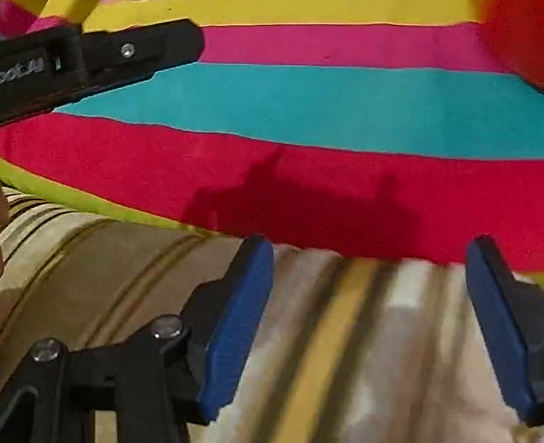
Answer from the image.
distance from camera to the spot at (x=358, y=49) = 284 mm
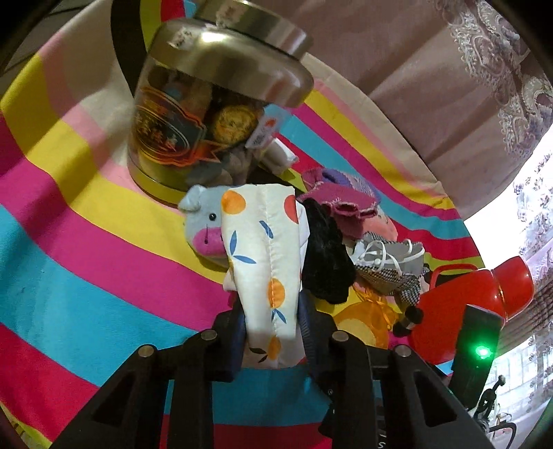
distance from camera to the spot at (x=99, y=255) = 114 mm
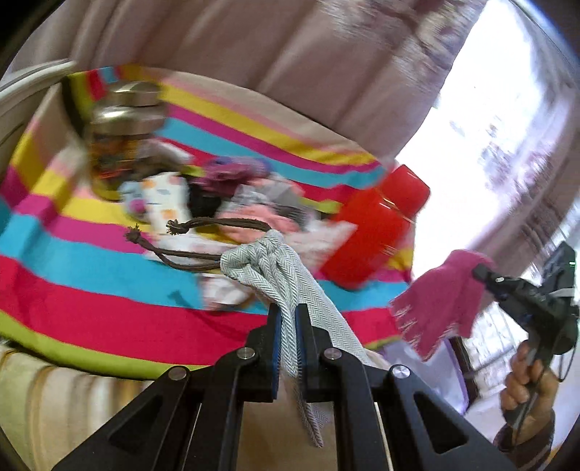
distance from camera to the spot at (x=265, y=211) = 335 mm
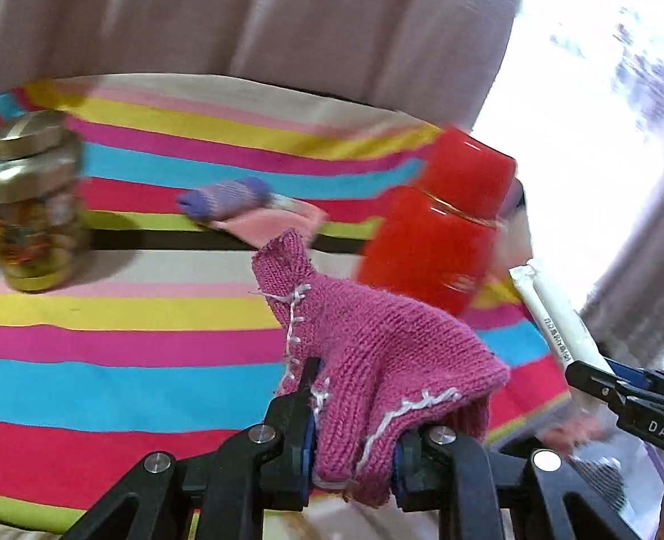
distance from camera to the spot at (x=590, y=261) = 1059 mm
